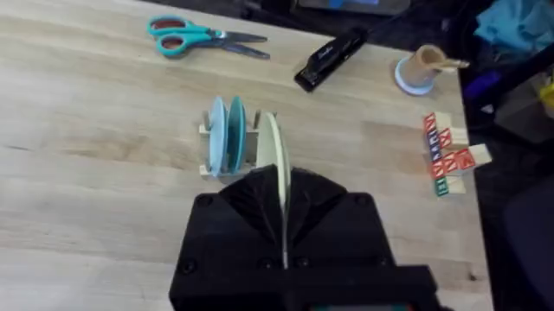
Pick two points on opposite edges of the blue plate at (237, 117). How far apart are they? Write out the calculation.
Real size ≈ 10.2 cm
Opposite edges: (235, 171), (237, 97)
Size in pixels = sqrt((237 - 235)^2 + (171 - 97)^2) = 74 px
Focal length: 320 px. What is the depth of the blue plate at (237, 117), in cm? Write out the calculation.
Distance from the camera = focal length * real size / size in pixels = 320 * 10.2 / 74 = 44.1 cm
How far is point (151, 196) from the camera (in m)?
0.46
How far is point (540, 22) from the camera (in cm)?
149.5
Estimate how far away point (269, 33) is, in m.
0.61
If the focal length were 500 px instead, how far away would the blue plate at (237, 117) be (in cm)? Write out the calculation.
Distance from the camera = focal length * real size / size in pixels = 500 * 10.2 / 74 = 68.9 cm
